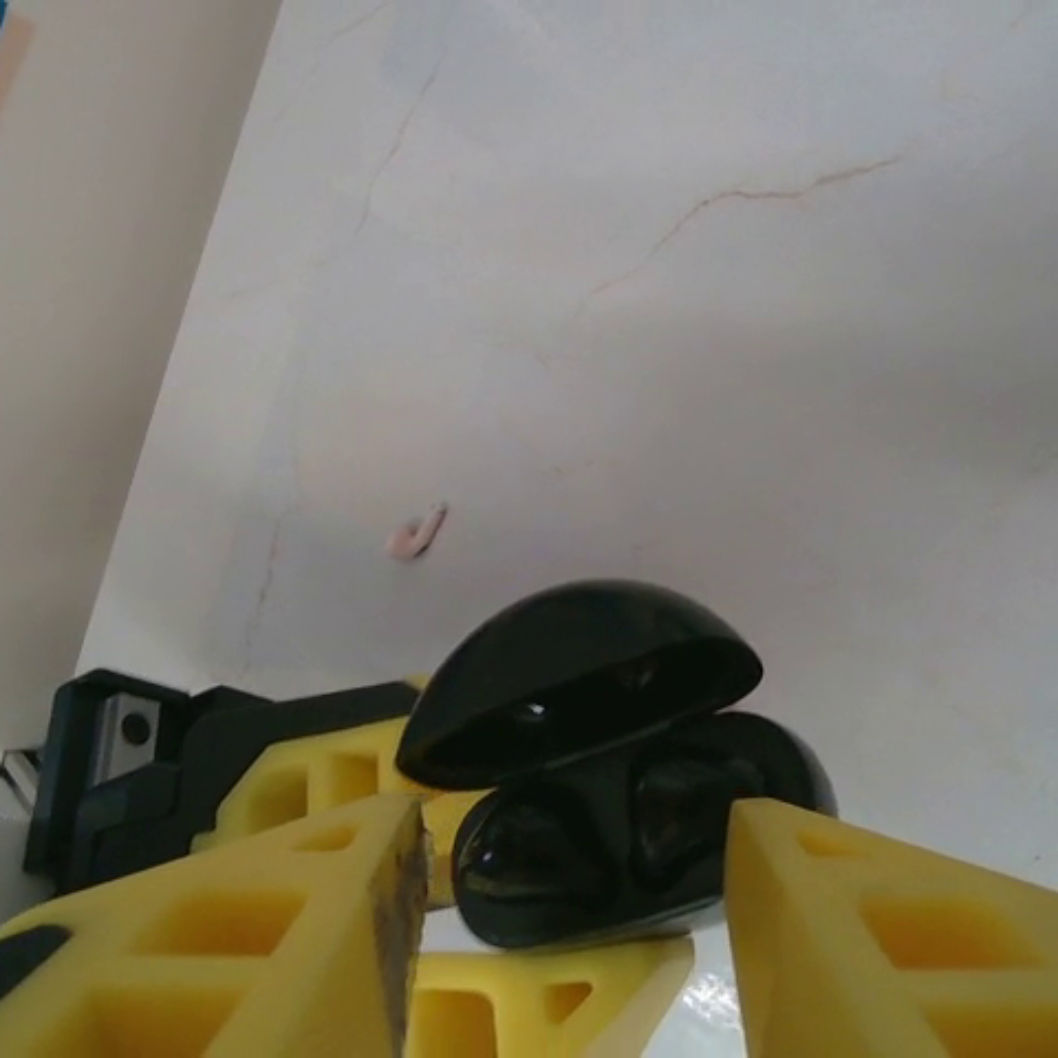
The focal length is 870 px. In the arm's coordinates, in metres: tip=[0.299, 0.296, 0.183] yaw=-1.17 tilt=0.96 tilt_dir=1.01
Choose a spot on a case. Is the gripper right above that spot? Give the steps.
Case: at (580, 699)
Spot straight below the gripper: (616, 835)
Offset right in the image ≈ -0.003 m
Offset up in the image ≈ 0.015 m
Image right, in the arm's axes = (cos(yaw), sin(yaw)) = (cos(-1.17), sin(-1.17)) = (0.390, -0.921)
Image up, in the arm's axes = (-sin(yaw), cos(yaw)) = (0.921, 0.390)
Move = offset right × image right + offset up × image up = -0.003 × (0.390, -0.921) + 0.015 × (0.921, 0.390) = (0.013, 0.009) m
New position = tip + move = (0.299, 0.296) + (0.013, 0.009) = (0.312, 0.305) m
Distance to move = √(0.013² + 0.009²) = 0.016 m
Lined up (within 0.02 m)? 0.016 < 0.02, so yes
